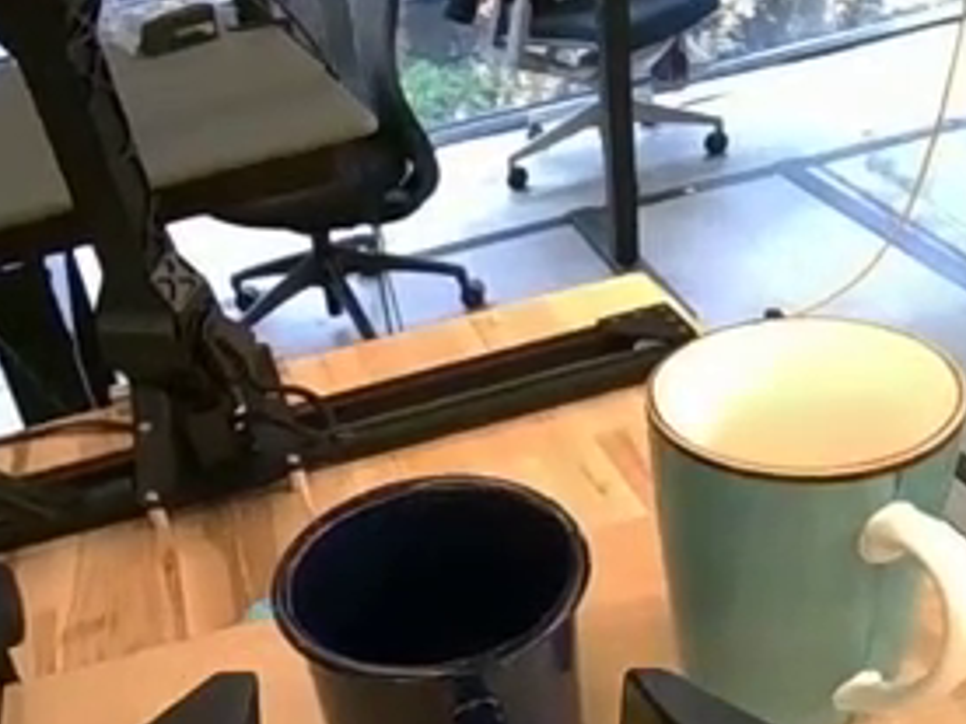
[request] Knock the teal mug at x=803, y=410 into the black mug at x=432, y=578: which way does the black mug at x=432, y=578 go on camera, right or left?
[reply] left
[request] A lid slides in horizontally and hides the black mug at x=432, y=578 only after hiding the teal mug at x=803, y=410. From which side of the image does it enter: right or left?
[reply] right
[request] If rows were numbered upward starting from the bottom edge, which of the black mug at x=432, y=578 or the teal mug at x=803, y=410 would be in a higher-numbered row?
[reply] the teal mug
[request] Suppose the image is a map with north at the bottom. Is the black mug at x=432, y=578 north of the teal mug at x=803, y=410?
[reply] yes
